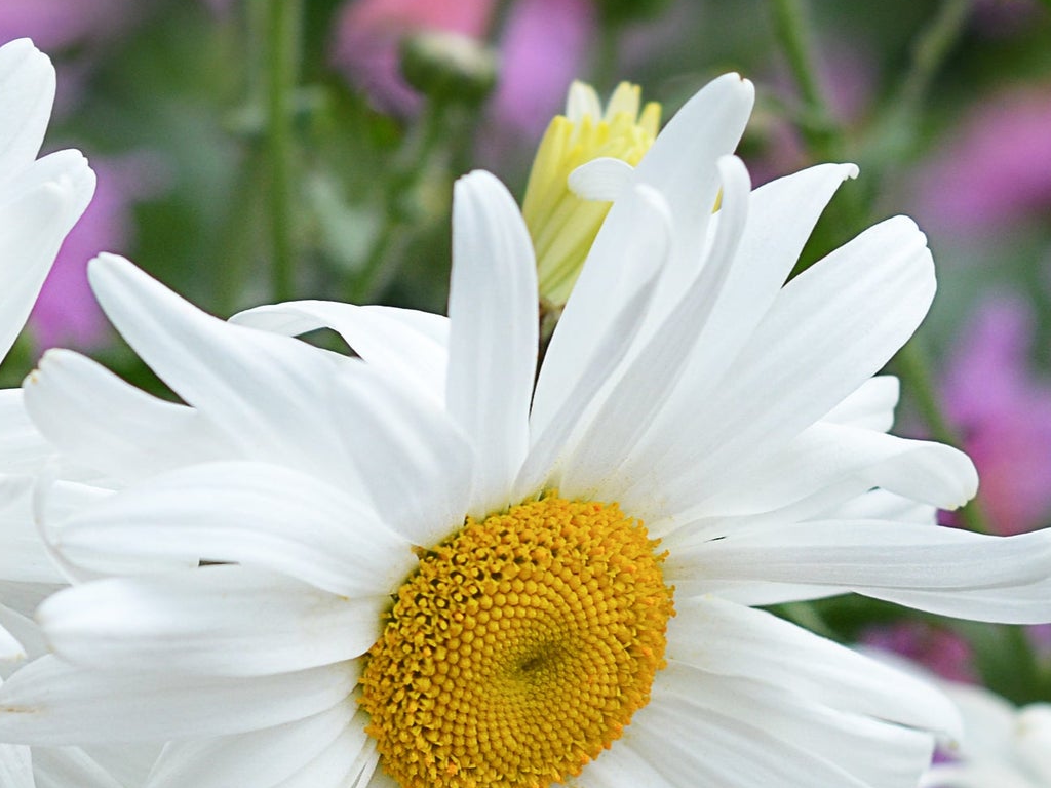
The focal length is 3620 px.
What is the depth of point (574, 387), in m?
0.25
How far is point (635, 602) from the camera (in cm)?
25.9
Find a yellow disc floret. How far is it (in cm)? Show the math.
Pixel: (516, 652)
Endpoints: (396, 780), (636, 524)
Apparent size = sqrt((636 - 396)**2 + (780 - 524)**2) = 351 px
Real size ~ 2.5 cm
Depth = focal length * real size / apparent size = 3620 * 2.5 / 351 = 25.8 cm
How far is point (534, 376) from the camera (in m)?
0.25
